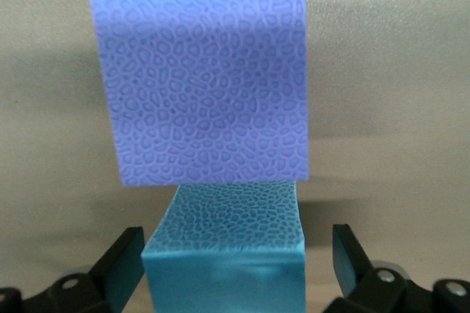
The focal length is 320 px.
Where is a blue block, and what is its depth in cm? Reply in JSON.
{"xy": [226, 251], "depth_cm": 11.1}
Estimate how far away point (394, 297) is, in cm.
9.6
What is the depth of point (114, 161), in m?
0.170
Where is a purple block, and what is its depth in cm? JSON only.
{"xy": [201, 85], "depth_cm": 9.6}
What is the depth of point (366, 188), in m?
0.170
